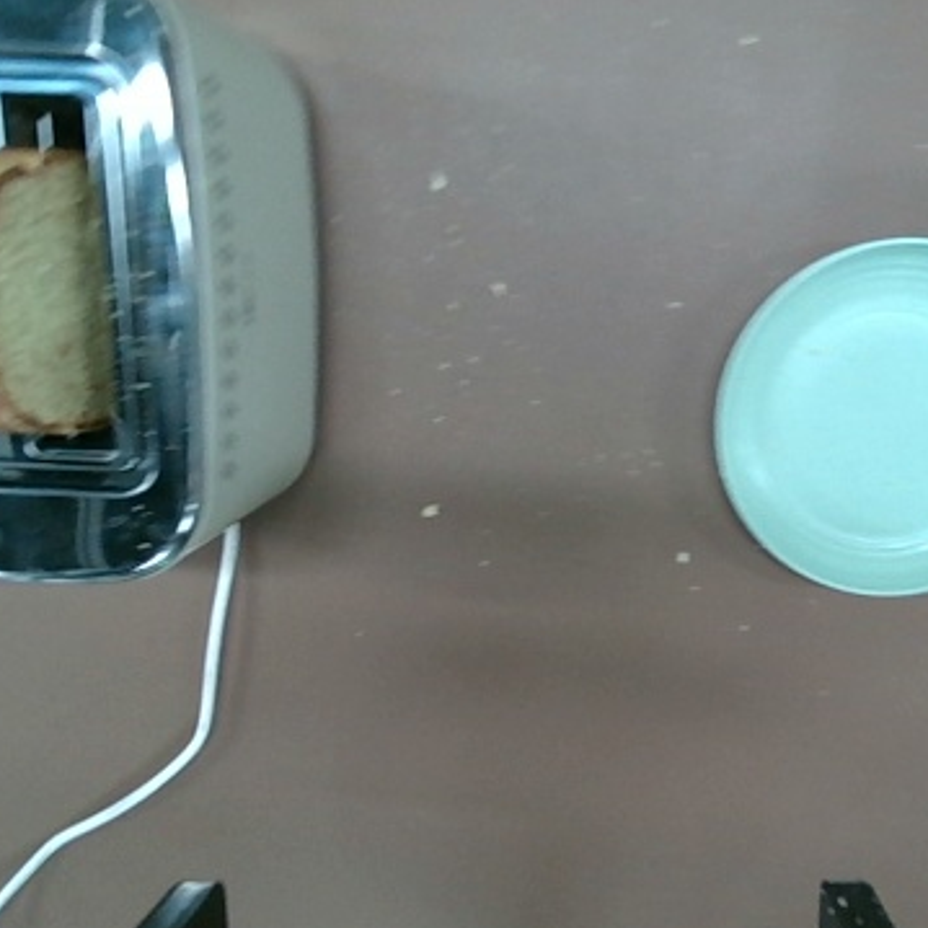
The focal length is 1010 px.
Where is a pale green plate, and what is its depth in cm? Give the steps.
Pixel: (900, 414)
Edge pixels: (899, 239), (899, 595)
Apparent size = 595 - 239 = 356 px
Actual size ≈ 20.0 cm
Depth = focal length × actual size / apparent size = 1010 × 20.0 / 356 = 56.7 cm
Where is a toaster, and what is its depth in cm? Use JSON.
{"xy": [257, 257], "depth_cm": 45.0}
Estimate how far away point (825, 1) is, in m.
0.519
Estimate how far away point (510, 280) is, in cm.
55.7
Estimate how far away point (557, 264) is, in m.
0.555
